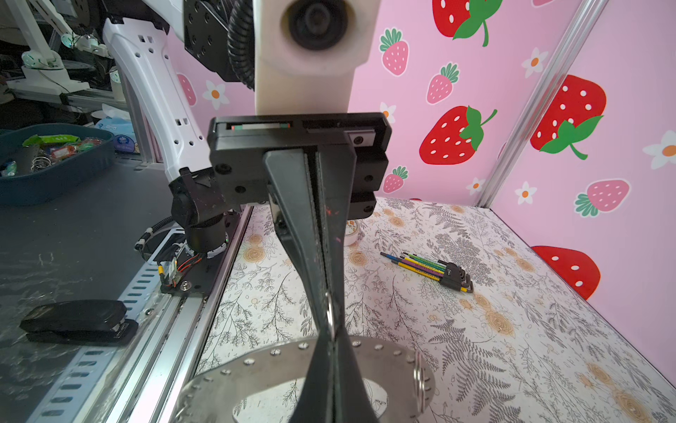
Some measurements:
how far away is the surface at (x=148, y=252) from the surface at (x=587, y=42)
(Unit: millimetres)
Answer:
1031 mm.
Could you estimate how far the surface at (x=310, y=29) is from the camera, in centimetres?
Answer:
7.4 cm.
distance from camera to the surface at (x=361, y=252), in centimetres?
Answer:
50.0 cm.
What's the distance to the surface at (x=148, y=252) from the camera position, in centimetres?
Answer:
40.6 cm.
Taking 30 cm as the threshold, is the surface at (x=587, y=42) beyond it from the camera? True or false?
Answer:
True.
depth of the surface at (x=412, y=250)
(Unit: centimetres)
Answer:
53.3 cm.
